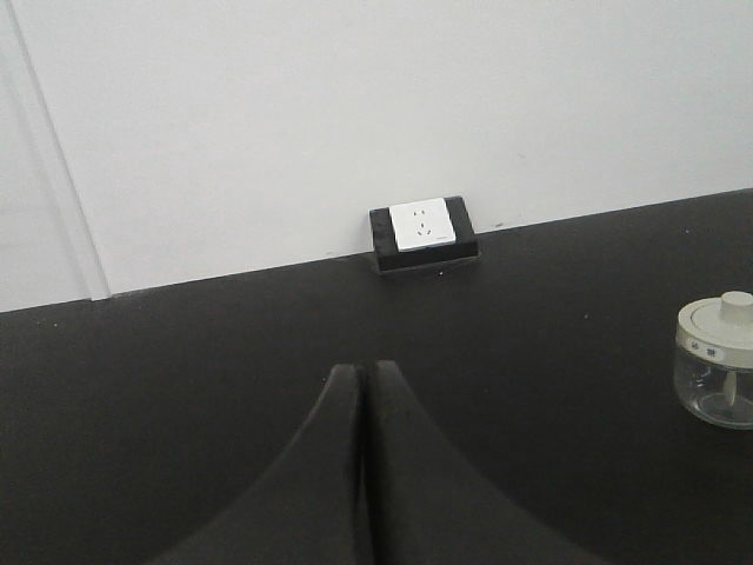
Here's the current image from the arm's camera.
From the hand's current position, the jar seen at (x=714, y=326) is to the right.
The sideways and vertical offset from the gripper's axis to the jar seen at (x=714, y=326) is 26.5 centimetres right and 13.8 centimetres down.
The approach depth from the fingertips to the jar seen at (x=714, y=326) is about 27.9 centimetres.
